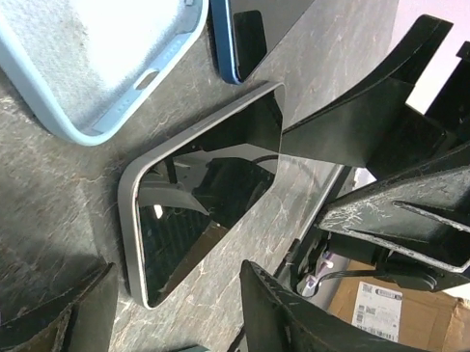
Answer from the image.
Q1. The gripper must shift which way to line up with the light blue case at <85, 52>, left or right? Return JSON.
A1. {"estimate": "left"}

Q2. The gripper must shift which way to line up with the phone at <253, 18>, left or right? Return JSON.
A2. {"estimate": "right"}

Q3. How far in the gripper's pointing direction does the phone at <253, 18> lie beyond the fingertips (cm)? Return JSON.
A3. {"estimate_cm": 9.4}

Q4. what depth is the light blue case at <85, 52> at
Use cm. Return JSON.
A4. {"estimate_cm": 10.8}

